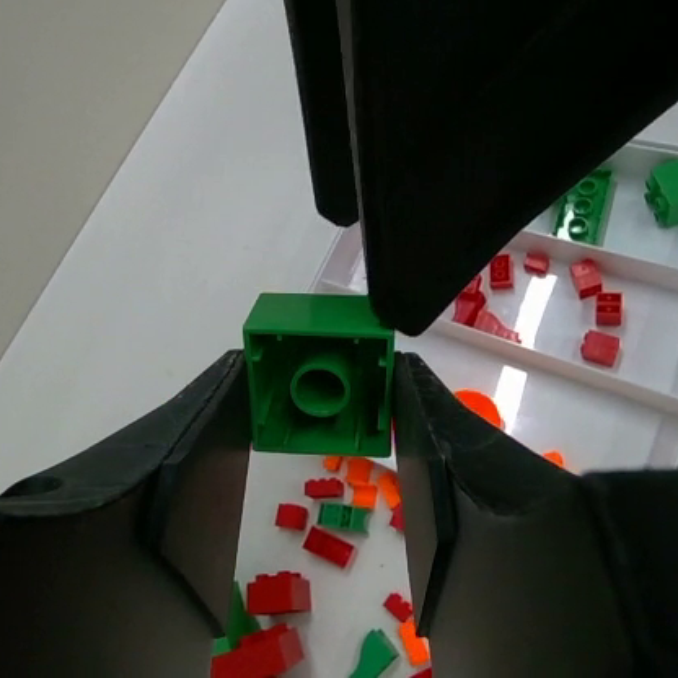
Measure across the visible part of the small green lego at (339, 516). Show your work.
Actual size ≈ 3.2 cm
Edges: (320, 513), (367, 521)
Apparent size = √((367 - 320)² + (521 - 513)²) = 48 px
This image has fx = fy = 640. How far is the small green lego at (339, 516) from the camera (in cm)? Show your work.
Distance from the camera = focal length · actual size / apparent size = 640 · 3.2 / 48 = 42.7 cm
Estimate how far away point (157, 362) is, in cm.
55.2
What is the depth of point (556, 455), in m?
0.397
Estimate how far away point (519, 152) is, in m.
0.114
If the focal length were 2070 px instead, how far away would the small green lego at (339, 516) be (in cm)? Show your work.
Distance from the camera = focal length · actual size / apparent size = 2070 · 3.2 / 48 = 138.0 cm
